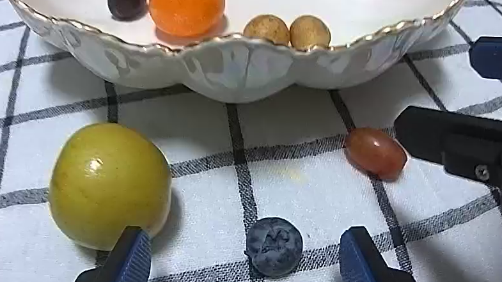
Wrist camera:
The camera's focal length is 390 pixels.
right or left: where does the green-yellow fruit seen at x=110, y=186 have to go to get to the red grape? Right
Moving the green-yellow fruit seen at x=110, y=186 toward the white scalloped bowl seen at x=377, y=57: is that a move to the left or to the right in this view? Right
From this view, does the red grape appear narrower than 2 inches? Yep
The red grape stays put; if you carried the blueberry there, would you move it right or left across the image? Right
In the wrist camera image, does the white scalloped bowl seen at x=377, y=57 need to be moved right or left to be at the tangerine? Left
In the image, is the tangerine up or down from the red grape? Up
The tangerine is fixed. To meet it, should the blueberry go farther from the camera or closer to the camera? Reply with one of those two words. Farther
